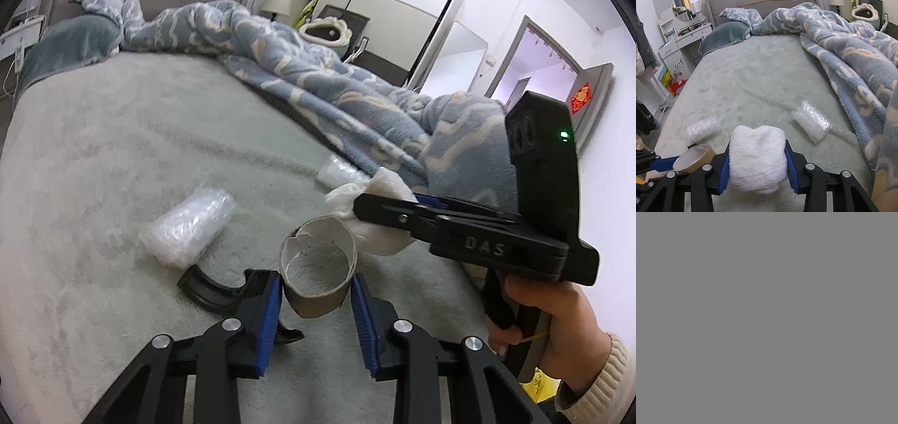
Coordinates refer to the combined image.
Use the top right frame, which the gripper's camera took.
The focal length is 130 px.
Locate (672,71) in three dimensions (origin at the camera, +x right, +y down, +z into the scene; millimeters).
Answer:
(-1270, -481, 1316)

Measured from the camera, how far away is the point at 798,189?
0.062 metres

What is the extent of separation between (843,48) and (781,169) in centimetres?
30.6

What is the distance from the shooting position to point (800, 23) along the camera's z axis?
0.536 metres

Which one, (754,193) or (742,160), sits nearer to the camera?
(742,160)

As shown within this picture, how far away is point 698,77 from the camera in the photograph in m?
0.450

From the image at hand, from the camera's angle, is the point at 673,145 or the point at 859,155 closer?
the point at 859,155

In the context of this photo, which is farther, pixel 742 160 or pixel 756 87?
pixel 756 87

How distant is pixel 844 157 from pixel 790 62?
0.324 m

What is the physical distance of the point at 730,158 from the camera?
88mm

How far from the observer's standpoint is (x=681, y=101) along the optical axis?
1.128 ft

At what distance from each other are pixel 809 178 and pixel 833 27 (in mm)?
543

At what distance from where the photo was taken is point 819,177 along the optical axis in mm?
64

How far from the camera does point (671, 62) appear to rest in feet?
4.057

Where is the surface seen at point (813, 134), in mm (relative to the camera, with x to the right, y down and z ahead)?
(68, 40, 171)

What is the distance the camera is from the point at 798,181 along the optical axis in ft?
0.219

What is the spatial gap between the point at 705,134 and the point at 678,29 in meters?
1.883
